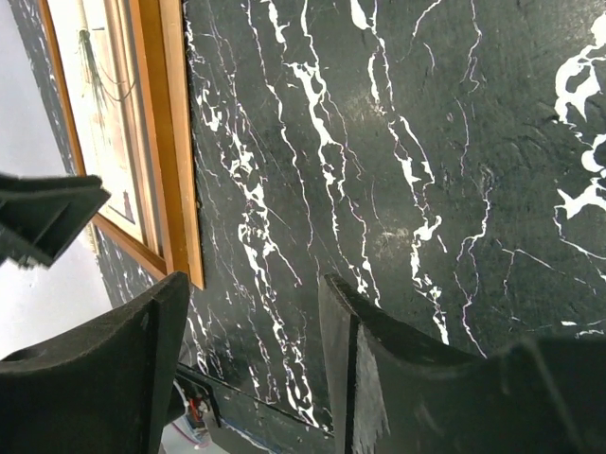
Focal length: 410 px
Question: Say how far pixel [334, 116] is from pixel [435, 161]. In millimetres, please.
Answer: approximately 78mm

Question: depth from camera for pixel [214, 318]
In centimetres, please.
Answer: approximately 50.8cm

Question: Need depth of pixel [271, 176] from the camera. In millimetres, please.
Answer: approximately 348mm

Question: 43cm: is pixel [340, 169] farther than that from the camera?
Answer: no

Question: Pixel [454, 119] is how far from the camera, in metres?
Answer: approximately 0.228m

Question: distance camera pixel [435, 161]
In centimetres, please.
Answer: approximately 24.2cm

